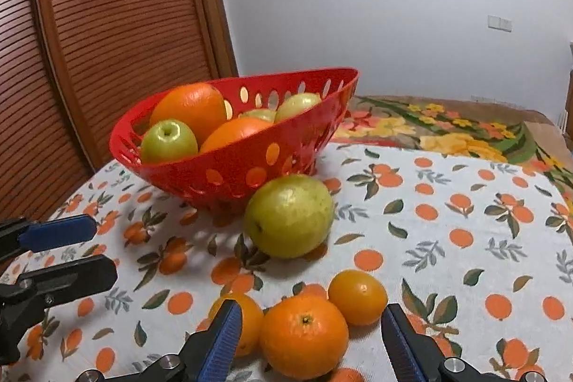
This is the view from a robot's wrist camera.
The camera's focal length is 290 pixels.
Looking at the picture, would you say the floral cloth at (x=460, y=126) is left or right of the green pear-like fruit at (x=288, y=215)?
right

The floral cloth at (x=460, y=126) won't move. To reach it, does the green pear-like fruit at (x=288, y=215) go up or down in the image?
up

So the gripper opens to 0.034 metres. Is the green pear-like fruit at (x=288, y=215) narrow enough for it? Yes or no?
no

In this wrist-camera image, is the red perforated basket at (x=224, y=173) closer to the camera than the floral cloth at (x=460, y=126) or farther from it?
closer

